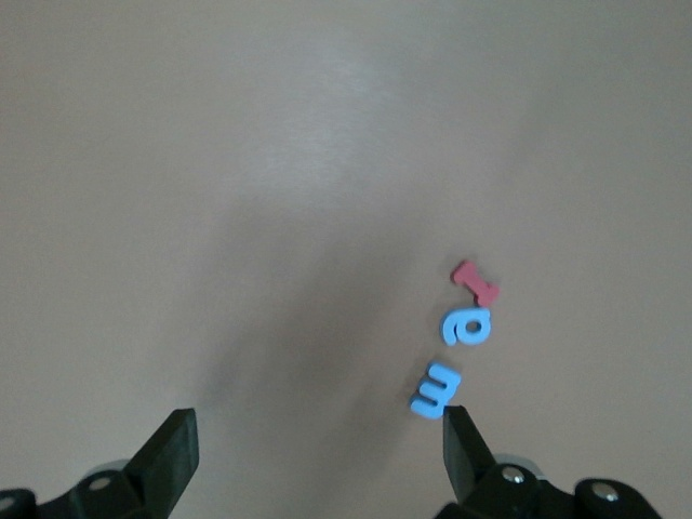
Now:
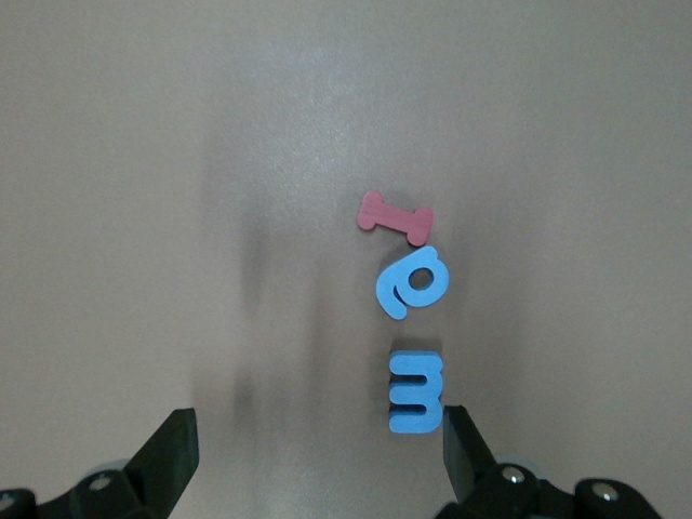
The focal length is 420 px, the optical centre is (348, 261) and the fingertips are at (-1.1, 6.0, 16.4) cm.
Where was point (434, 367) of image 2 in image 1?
[455, 381]
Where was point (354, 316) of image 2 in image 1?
[421, 330]
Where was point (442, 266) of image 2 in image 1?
[489, 325]
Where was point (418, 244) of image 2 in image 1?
[481, 305]
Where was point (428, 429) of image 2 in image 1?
[433, 416]
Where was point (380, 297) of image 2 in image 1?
[443, 327]
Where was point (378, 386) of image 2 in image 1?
[412, 378]
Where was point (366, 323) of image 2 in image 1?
[425, 337]
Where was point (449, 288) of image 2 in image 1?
[487, 340]
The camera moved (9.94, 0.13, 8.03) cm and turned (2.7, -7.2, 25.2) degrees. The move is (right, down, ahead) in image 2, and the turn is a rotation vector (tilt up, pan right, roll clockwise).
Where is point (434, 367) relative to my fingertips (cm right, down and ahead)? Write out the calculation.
Same point in image 1: (455, 381)
Lens distortion: small
With the camera's turn undone = (455, 381) rotated by (-2.7, 7.2, -25.2) degrees = (562, 336)
Disparity in x = 562 - 434 = 128 px
Pixels from centre = 562 - 348 = 214 px
Depth = (focal length * move right - pixels from centre * move ahead) / disparity = (420 * 9.94 - 214 * 8.03) / 128 = (4174.8 - 1718.42) / 128 = 2456.38 / 128 = 19.2 cm
Right of the camera = (x - centre x) * depth / focal length = (434 - 348) * 19.2 / 420 = 3.9 cm
Down from the camera = (y - centre y) * depth / focal length = (367 - 261) * 19.2 / 420 = 4.8 cm
From the fingertips = (right, down, depth) - fingertips = (3.9, 4.8, 19.2) - (-1.1, 6.0, 16.4) = (5.0, -1.2, 2.8) cm
Between the fingers? no
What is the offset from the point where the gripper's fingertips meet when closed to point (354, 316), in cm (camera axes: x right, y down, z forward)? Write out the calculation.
Same point in image 1: (421, 330)
Lens distortion: small
With the camera's turn undone = (421, 330) rotated by (-2.7, 7.2, -25.2) degrees = (504, 301)
Disparity in x = 504 - 354 = 150 px
Pixels from centre = 504 - 348 = 156 px
Depth = (focal length * move right - pixels from centre * move ahead) / disparity = (420 * 9.94 - 156 * 8.03) / 150 = (4174.8 - 1252.68) / 150 = 2922.12 / 150 = 19.5 cm
Right of the camera = (x - centre x) * depth / focal length = (354 - 348) * 19.5 / 420 = 0.3 cm
Down from the camera = (y - centre y) * depth / focal length = (316 - 261) * 19.5 / 420 = 2.6 cm
From the fingertips = (right, down, depth) - fingertips = (0.3, 2.6, 19.5) - (-1.1, 6.0, 16.4) = (1.4, -3.4, 3.1) cm
Between the fingers? no
